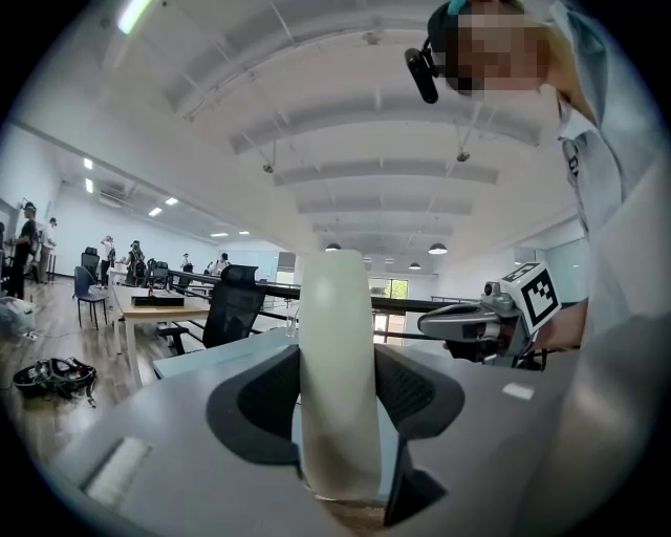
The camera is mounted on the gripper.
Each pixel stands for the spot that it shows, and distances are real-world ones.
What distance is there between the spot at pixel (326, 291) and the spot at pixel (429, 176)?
4.0 m.

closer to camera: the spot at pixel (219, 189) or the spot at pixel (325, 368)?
The spot at pixel (325, 368).

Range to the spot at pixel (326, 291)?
0.1 m.

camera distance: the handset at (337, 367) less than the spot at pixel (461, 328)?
Yes.

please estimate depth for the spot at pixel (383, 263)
6.0 m.

